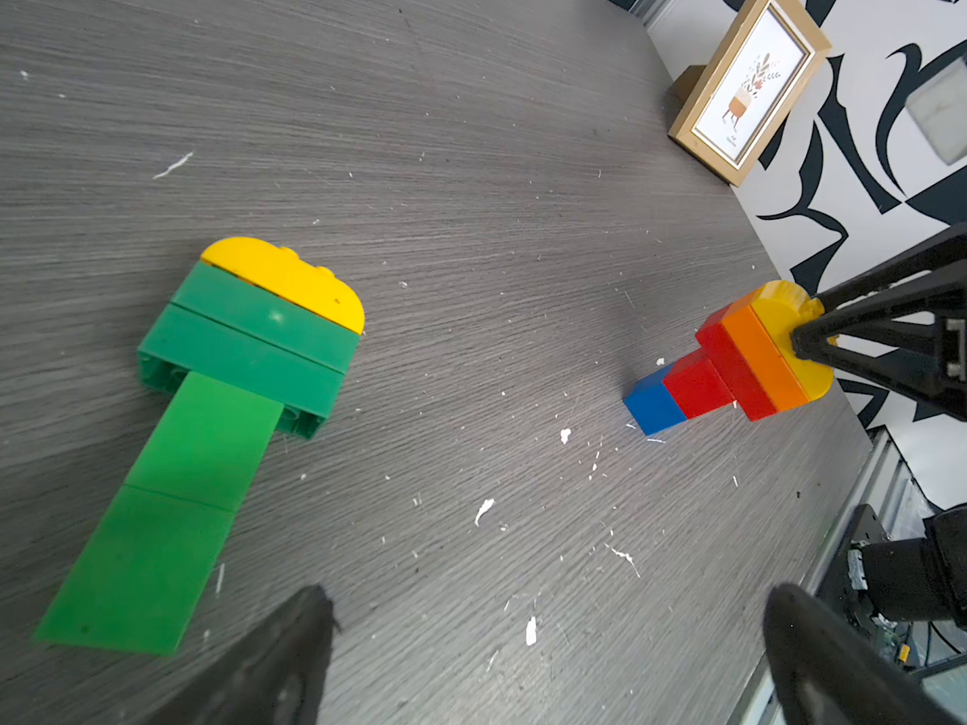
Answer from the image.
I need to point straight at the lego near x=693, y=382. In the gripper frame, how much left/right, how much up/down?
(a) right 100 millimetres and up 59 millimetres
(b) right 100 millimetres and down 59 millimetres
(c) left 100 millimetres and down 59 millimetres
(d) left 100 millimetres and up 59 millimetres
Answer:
(b)
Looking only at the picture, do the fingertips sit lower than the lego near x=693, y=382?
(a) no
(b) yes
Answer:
(b)
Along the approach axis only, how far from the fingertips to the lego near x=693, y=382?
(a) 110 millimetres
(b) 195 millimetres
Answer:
(b)
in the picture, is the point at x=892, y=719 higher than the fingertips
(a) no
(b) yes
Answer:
(a)
